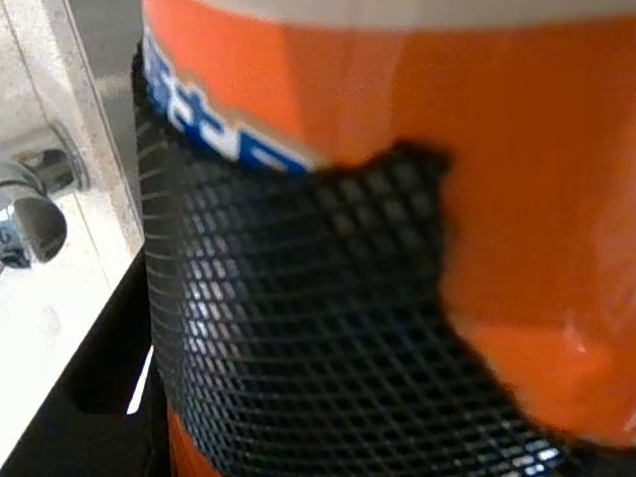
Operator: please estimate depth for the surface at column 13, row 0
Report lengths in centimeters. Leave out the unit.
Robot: 38.3
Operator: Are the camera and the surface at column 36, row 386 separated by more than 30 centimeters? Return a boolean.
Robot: true
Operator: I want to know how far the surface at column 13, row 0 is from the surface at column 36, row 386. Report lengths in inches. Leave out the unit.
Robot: 12.6
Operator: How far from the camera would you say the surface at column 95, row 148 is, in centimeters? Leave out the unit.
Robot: 38.9
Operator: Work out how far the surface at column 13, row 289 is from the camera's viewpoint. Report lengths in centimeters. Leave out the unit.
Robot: 49.5
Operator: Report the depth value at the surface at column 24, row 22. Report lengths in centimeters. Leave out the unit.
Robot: 38.8
